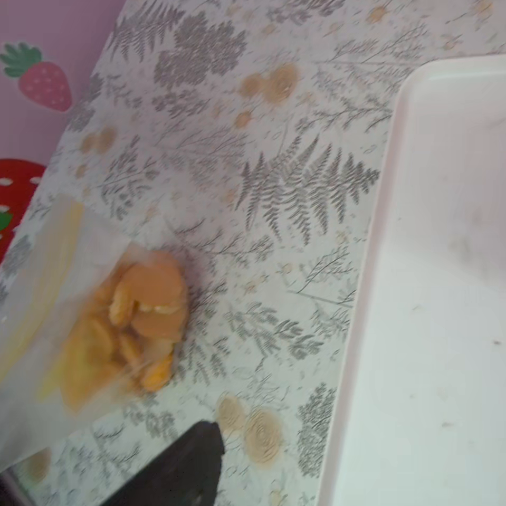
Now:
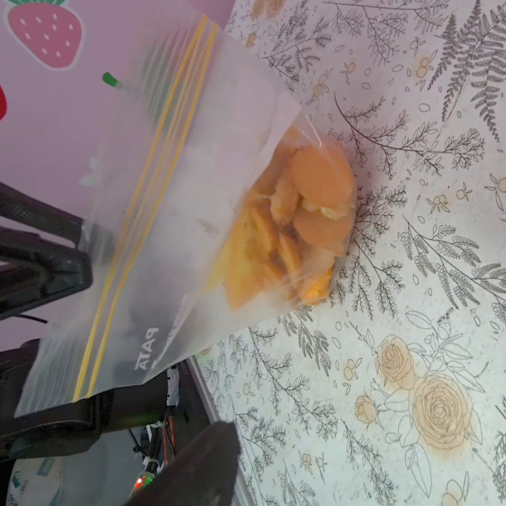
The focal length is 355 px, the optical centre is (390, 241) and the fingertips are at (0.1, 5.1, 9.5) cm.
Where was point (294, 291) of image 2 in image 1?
[136, 380]
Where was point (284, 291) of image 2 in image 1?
[126, 381]
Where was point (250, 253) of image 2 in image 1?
[91, 358]
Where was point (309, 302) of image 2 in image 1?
[153, 387]
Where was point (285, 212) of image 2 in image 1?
[123, 316]
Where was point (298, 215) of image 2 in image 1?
[135, 316]
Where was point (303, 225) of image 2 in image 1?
[141, 323]
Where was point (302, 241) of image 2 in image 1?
[141, 337]
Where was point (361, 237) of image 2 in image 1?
[195, 324]
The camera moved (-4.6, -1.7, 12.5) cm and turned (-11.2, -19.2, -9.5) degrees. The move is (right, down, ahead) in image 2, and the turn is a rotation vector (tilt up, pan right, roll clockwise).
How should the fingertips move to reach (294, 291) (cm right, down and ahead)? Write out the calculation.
In image 1: (136, 380)
Lens distortion: small, but non-square pixels can throw off triangulation
Estimated depth ≈ 25.2 cm
Right of the camera ≈ -6.9 cm
Down from the camera ≈ 3.3 cm
From the fingertips = (right, down, depth) - fingertips = (-6.9, 3.3, 25.2) - (0.1, 5.1, 9.5) = (-7.0, -1.8, 15.7) cm
Between the fingers? no
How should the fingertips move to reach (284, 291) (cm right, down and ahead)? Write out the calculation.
In image 1: (126, 381)
Lens distortion: small, but non-square pixels can throw off triangulation
Estimated depth ≈ 24.5 cm
Right of the camera ≈ -7.3 cm
Down from the camera ≈ 3.2 cm
From the fingertips = (right, down, depth) - fingertips = (-7.3, 3.2, 24.5) - (0.1, 5.1, 9.5) = (-7.4, -1.9, 15.0) cm
Between the fingers? no
